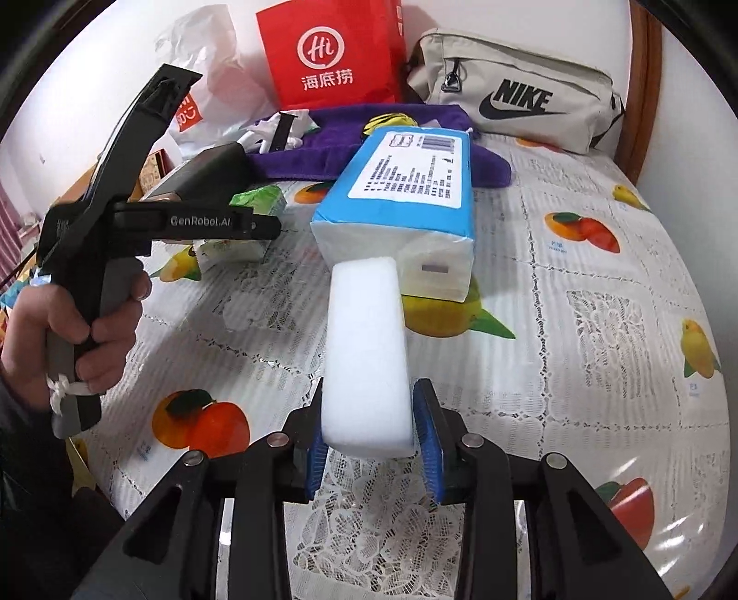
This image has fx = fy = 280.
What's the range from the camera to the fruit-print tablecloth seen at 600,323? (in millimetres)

149

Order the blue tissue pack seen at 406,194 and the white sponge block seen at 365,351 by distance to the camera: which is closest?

white sponge block

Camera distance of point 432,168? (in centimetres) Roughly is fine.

17

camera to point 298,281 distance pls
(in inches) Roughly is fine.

8

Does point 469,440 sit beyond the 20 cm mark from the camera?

no

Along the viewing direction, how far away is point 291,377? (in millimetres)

153

